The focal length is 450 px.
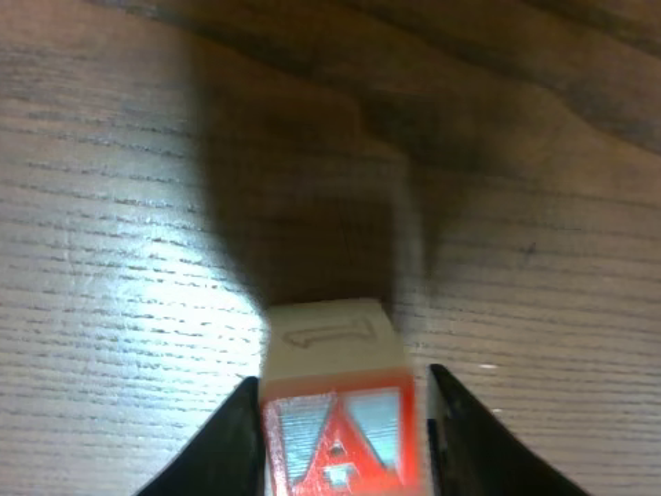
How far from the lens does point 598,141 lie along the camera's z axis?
0.099 meters

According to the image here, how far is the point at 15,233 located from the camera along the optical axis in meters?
0.095

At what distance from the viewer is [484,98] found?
9.2cm

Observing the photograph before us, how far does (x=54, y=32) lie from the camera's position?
0.262 ft

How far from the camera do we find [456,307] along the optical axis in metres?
0.114

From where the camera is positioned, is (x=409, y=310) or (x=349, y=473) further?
(x=409, y=310)

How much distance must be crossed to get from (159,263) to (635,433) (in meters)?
0.153

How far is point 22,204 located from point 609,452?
18.0 centimetres

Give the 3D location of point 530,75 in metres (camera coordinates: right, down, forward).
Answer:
(0.041, -0.036, 0.091)

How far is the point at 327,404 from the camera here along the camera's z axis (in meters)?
0.083

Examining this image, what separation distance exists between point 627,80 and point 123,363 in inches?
5.22

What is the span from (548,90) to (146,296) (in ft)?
0.328

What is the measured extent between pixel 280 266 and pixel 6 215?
58 mm

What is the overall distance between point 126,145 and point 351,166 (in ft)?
0.151

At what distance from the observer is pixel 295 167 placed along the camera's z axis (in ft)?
0.311

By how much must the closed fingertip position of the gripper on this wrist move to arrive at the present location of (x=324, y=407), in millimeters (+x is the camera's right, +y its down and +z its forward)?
(-1, -5, -12)

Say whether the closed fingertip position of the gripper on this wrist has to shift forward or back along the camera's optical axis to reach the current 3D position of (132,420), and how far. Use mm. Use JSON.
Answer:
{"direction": "forward", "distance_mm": 24}

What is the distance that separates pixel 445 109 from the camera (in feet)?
0.304

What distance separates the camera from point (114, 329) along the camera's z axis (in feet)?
0.351

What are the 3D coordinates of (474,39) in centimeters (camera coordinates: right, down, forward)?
(2.8, -4.1, 8.7)

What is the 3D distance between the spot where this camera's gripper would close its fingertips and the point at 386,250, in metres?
0.038

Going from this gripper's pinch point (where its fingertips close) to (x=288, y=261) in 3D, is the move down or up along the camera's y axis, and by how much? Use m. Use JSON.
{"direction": "up", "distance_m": 0.031}

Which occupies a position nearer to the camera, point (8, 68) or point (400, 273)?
point (8, 68)

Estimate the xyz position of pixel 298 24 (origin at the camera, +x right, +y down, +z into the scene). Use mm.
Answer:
(-6, -42, 83)
